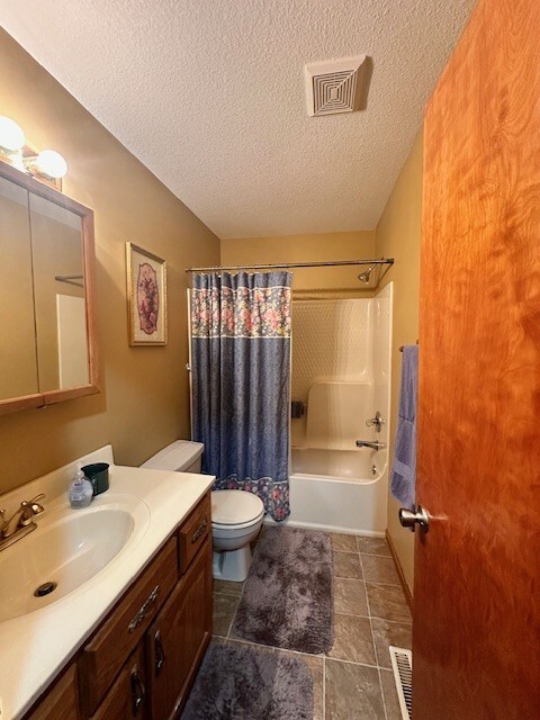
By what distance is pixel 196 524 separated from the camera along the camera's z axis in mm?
1088

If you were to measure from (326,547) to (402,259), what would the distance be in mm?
1948

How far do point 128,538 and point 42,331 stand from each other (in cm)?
77

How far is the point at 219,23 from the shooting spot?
0.90 metres

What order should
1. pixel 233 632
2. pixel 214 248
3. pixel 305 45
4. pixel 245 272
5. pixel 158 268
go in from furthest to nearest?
pixel 214 248
pixel 245 272
pixel 158 268
pixel 233 632
pixel 305 45

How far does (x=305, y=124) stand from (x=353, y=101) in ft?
0.75

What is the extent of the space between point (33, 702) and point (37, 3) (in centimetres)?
170

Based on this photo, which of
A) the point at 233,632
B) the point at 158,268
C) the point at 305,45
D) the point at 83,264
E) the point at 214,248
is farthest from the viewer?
the point at 214,248

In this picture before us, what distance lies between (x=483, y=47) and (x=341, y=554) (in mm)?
2315

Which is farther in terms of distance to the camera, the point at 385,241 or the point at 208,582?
the point at 385,241

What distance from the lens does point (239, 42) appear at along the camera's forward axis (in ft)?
3.13

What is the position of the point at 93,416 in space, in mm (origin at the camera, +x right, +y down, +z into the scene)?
(-787, 254, 1264)

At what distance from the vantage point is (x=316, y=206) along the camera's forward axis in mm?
2102

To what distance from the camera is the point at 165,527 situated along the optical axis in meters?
0.90

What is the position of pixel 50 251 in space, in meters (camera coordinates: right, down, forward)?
(-0.80, -0.39, 1.03)

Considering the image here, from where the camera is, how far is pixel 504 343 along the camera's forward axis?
18.6 inches

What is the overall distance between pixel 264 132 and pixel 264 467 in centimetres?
200

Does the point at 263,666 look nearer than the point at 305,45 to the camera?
No

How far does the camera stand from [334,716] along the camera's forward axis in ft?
3.51

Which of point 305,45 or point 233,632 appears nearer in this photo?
point 305,45

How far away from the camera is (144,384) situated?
163 cm

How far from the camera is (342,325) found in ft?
8.95

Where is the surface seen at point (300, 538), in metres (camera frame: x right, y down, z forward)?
(0.22, 1.28, 2.03)
